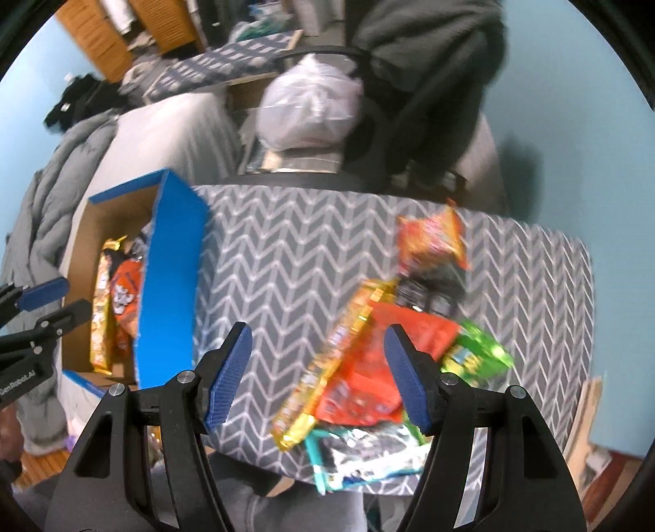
the surface at column 342, row 270 camera distance ... 12 inches.
direct distance the surface at column 332, row 154–the surface at column 395, row 77 ... 10 inches.
d(the surface at column 283, row 293, the surface at column 134, row 273) ... 8 inches.
